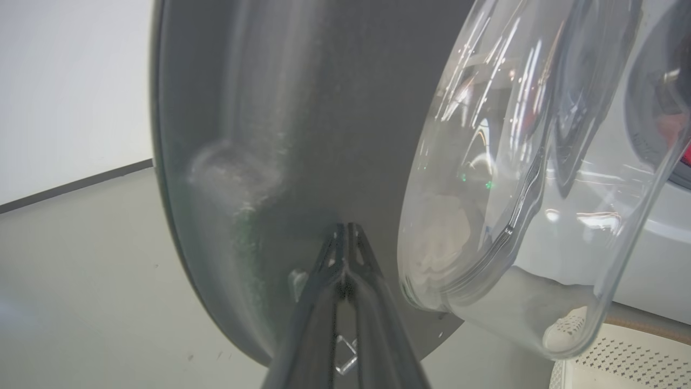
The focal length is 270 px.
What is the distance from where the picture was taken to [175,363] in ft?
1.666

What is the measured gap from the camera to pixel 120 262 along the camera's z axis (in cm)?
67.4

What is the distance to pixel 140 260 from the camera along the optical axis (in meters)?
0.678

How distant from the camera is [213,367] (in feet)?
1.658

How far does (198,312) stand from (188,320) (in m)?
0.025

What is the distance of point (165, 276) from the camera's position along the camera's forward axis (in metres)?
0.658

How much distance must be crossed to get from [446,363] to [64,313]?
2.696ft

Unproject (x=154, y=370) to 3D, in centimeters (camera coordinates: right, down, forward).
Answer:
(-37.0, 35.6, 49.3)

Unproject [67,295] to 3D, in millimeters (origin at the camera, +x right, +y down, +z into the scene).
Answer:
(-654, 254, 588)

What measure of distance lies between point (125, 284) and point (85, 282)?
0.330 feet

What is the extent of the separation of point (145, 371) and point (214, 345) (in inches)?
5.07

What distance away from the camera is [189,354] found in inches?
20.57

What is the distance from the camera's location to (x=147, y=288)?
24.75 inches

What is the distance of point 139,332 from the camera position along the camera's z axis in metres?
0.547

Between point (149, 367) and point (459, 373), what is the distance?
0.594m

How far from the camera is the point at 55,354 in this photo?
487 mm

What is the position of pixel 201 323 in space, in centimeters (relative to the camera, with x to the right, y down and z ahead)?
(-31.5, 30.0, 57.3)

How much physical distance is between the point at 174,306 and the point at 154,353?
0.351 feet
